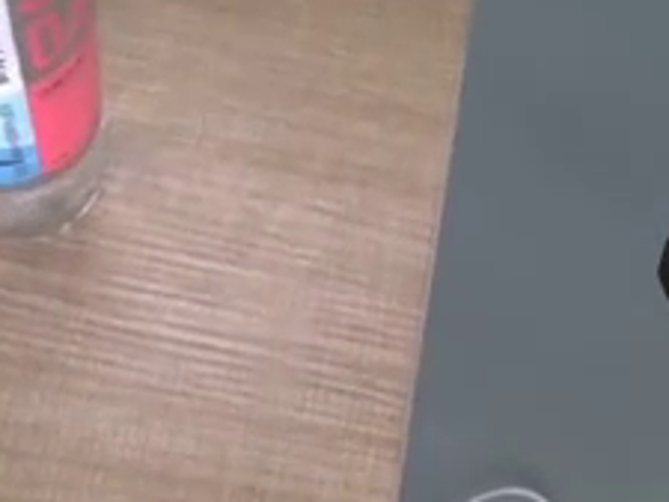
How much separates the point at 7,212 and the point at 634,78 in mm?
1145

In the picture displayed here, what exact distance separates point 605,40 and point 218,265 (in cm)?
110.1

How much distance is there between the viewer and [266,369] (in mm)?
309

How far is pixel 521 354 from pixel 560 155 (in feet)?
0.855

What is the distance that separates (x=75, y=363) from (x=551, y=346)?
3.062 ft

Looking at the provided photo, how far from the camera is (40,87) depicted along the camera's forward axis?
220 mm

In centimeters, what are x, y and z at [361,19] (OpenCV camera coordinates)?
(0.8, -8.2, 35.4)

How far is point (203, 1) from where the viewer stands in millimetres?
342

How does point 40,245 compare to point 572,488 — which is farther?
point 572,488

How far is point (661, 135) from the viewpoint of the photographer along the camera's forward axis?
128.2cm

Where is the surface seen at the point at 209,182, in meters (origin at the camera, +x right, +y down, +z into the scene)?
(-0.042, -0.023, 0.324)

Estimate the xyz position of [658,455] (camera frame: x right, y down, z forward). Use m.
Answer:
(0.363, 0.234, 1.146)

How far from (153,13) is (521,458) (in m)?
0.885

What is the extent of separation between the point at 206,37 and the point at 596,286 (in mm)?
937

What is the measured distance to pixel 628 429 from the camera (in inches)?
45.29

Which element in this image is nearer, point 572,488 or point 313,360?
point 313,360

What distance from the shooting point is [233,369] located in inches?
12.06

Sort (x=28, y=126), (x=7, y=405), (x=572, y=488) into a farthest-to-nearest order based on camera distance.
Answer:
(x=572, y=488), (x=7, y=405), (x=28, y=126)

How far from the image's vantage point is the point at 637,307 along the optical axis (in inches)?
47.31

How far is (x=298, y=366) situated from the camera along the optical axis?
311mm

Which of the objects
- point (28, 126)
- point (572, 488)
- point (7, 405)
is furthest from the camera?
point (572, 488)

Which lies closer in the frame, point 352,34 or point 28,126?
point 28,126

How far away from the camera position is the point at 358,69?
13.70 inches
